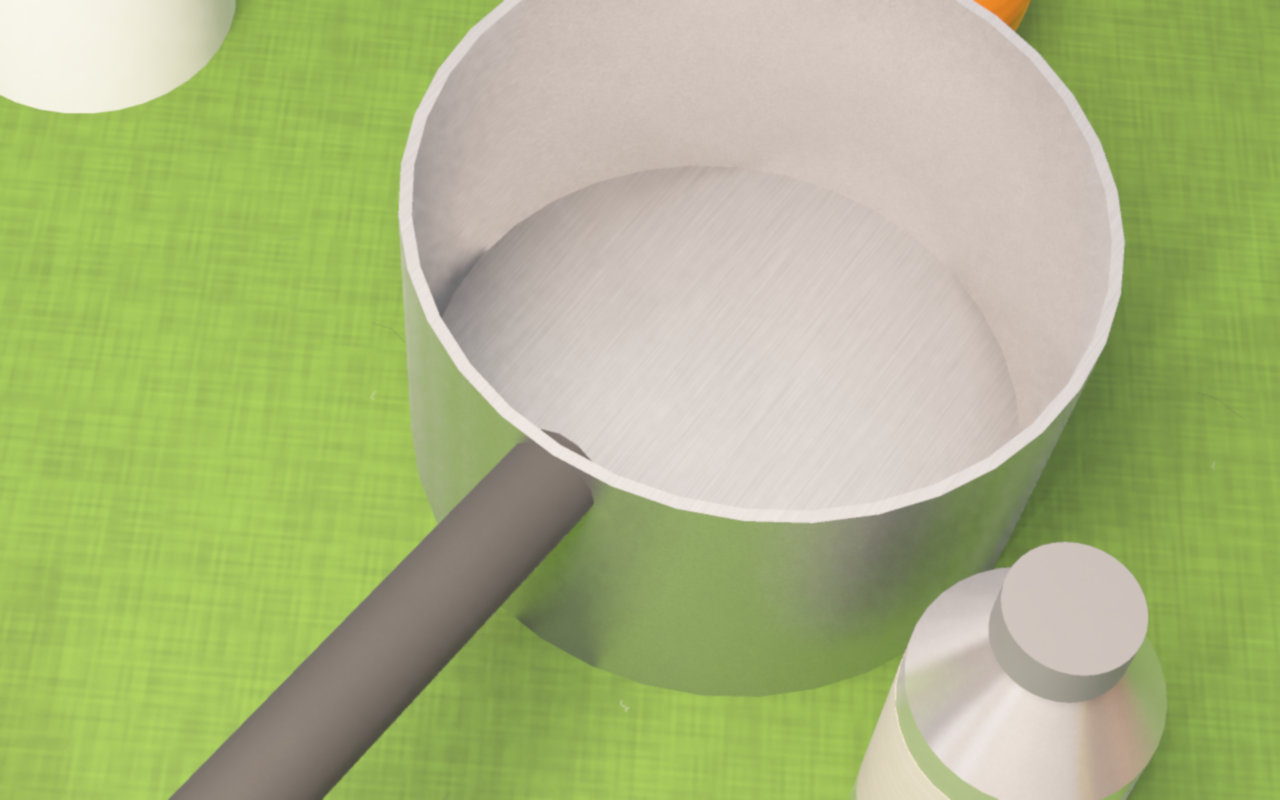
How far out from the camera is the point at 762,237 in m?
0.677

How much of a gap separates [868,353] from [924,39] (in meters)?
0.088

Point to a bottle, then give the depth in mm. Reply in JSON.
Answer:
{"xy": [1023, 688], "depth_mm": 497}

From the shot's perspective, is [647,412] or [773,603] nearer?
[773,603]

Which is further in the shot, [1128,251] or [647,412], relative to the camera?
[1128,251]

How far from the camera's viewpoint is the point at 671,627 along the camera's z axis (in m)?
0.577

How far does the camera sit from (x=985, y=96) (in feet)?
2.040

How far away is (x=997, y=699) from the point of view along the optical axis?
0.502m

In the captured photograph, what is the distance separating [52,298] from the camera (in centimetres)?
65.4

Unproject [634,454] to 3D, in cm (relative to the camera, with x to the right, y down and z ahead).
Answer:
(-0.1, 1.4, 63.8)

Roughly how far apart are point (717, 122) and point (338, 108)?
109 millimetres

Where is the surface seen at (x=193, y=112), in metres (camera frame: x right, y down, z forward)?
(-0.126, -0.081, 0.690)

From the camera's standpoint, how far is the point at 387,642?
49.2 centimetres

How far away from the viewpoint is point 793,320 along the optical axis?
664mm

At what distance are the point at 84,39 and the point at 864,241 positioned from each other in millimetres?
220

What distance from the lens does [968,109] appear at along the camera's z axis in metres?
0.631

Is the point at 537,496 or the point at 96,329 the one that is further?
the point at 96,329

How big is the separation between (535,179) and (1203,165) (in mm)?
197
